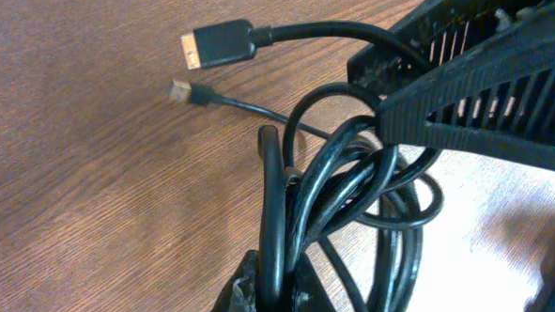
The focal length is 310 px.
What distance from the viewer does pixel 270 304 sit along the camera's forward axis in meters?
0.074

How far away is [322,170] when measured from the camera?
3.82 inches

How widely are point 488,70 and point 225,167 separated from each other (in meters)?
0.192

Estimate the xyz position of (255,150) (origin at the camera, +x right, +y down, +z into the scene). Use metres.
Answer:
(-0.018, -0.004, 0.254)

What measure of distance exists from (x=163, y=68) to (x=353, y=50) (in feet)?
0.606

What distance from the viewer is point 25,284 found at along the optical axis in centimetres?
18.9

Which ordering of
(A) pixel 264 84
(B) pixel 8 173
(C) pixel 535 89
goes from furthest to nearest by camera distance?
(A) pixel 264 84 → (B) pixel 8 173 → (C) pixel 535 89

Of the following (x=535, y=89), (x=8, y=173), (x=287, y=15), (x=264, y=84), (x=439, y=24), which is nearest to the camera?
(x=535, y=89)

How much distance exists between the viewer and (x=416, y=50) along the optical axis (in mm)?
115

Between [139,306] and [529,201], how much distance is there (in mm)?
392

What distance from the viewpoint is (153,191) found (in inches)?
8.81

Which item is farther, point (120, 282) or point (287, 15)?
point (287, 15)

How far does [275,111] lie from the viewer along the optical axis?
26.9 centimetres

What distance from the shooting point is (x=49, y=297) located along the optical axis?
19.0cm

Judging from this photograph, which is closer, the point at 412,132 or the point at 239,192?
the point at 412,132

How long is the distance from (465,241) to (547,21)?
0.266 metres

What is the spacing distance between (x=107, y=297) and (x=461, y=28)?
24.4 centimetres

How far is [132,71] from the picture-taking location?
0.799 ft

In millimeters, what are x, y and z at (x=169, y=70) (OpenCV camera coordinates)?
(-88, -70, 252)

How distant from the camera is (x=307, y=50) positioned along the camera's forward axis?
296 millimetres

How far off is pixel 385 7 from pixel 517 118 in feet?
0.973

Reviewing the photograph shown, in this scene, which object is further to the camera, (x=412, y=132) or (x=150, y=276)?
(x=150, y=276)

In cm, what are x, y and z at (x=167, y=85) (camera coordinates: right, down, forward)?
(-8.9, -5.7, 24.8)
